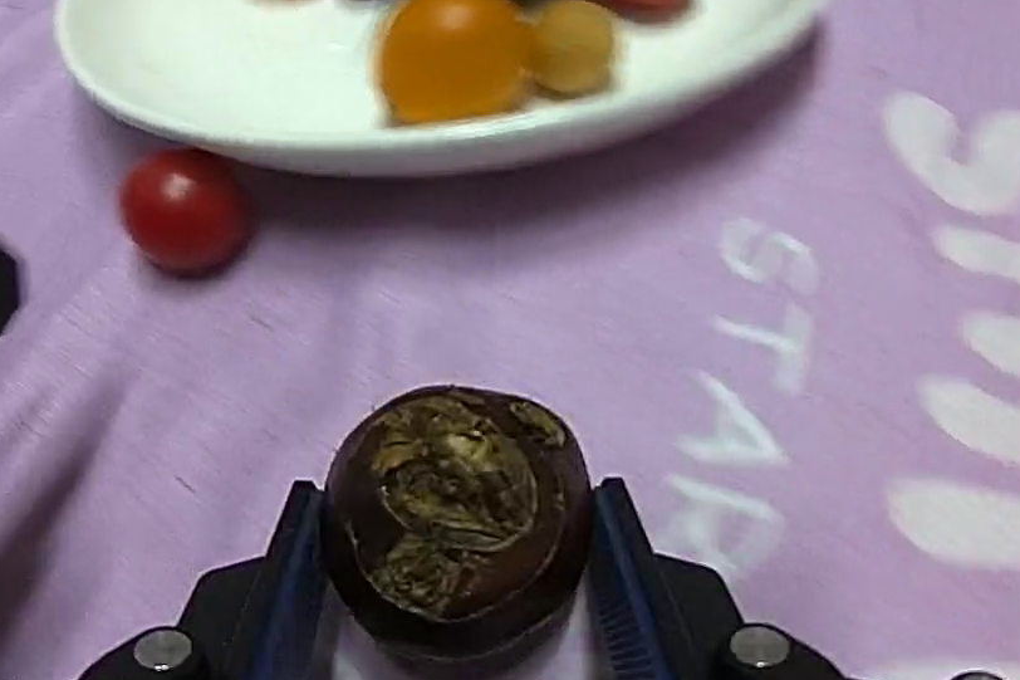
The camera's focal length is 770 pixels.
The physical width of the dark fruit comes out to 3.9cm.
The camera sees the dark fruit at a depth of 10.4cm.
